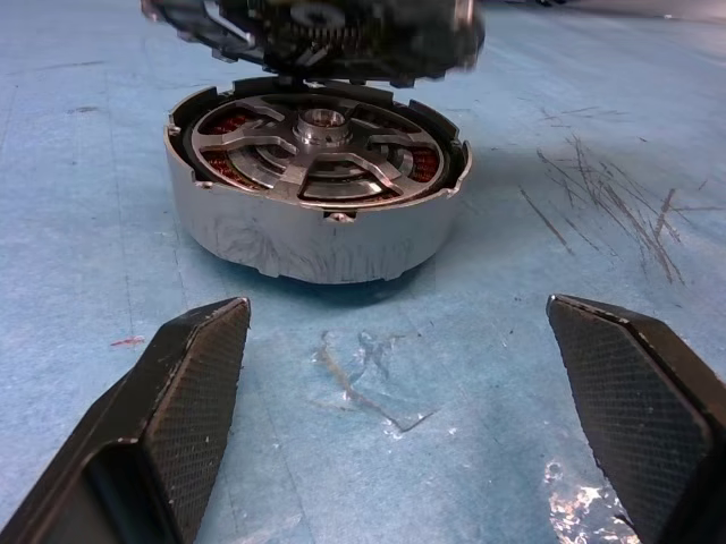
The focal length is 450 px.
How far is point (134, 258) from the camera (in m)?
0.135
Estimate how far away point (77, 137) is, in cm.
18.5
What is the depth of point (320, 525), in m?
0.086
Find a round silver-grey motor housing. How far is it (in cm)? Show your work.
Location: (329, 181)
Edges: (168, 157), (456, 203)
Size in pixels = sqrt((456 - 168)^2 + (203 - 157)^2) = 292 px
Real size: about 8.3 cm
Depth = focal length * real size / size in pixels = 450 * 8.3 / 292 = 12.8 cm
